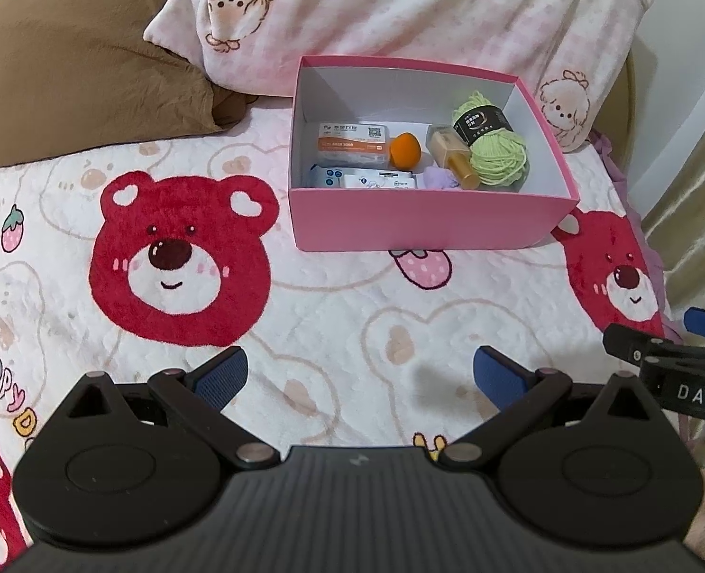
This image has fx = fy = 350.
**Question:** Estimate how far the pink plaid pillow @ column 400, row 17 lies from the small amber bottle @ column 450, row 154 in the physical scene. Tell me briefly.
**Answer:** About 0.185 meters.

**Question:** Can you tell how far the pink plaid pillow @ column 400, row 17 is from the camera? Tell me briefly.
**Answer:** 0.332 meters, roughly.

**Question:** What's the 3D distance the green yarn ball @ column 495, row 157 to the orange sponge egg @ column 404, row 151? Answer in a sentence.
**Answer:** It's about 0.107 meters.

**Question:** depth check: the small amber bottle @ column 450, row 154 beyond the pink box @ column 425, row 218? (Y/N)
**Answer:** Y.

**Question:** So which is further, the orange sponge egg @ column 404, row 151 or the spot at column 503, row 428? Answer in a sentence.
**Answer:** The orange sponge egg @ column 404, row 151 is farther.

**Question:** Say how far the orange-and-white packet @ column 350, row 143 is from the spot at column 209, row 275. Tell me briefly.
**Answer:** 0.215 meters or so.

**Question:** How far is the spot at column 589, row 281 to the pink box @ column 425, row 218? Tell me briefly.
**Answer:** approx 0.245 meters

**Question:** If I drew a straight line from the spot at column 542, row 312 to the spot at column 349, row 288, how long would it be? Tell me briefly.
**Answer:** Roughly 0.217 meters in a straight line.

